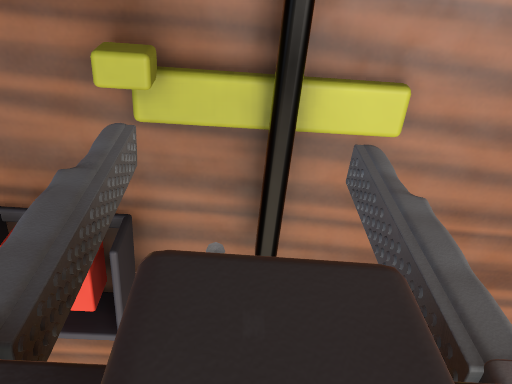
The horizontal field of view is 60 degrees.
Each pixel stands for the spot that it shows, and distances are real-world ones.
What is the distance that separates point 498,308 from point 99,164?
0.362ft

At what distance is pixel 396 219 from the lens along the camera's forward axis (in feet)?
0.402

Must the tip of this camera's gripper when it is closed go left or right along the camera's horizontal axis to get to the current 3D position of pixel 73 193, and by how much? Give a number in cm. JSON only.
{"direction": "left", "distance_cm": 4.4}

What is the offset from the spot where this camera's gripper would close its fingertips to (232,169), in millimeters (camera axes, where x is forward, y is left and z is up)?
(102, 10, -1)

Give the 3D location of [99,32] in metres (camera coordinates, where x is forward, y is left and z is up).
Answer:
(0.227, 0.081, 0.082)

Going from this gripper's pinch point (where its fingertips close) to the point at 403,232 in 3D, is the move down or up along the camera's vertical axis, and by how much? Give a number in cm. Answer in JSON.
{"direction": "down", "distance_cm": 2.5}

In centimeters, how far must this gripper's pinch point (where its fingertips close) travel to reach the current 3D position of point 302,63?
7.0

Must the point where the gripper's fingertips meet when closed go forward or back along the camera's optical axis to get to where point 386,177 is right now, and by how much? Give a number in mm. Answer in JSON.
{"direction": "back", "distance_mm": 24}

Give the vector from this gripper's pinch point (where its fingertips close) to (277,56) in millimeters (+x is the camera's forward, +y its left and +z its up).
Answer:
(48, -15, 52)

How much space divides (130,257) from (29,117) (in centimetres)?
10.4

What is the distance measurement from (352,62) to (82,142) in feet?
0.527

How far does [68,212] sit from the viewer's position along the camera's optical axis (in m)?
0.108

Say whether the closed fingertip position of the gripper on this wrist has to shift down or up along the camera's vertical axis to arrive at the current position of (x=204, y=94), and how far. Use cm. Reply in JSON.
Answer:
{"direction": "up", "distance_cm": 3.7}

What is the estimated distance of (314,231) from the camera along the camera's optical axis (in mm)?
296

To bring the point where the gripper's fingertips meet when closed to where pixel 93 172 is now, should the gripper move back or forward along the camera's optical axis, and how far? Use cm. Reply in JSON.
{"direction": "back", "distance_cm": 4.2}

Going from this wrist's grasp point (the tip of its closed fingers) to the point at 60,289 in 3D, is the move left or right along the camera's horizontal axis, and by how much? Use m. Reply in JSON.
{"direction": "left", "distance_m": 0.038}

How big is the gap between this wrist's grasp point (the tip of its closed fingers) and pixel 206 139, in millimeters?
96

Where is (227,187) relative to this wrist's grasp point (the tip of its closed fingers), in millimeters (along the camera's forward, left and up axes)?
(109, 14, -11)

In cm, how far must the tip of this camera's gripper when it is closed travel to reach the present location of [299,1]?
8.0

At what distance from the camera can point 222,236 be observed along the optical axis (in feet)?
0.973
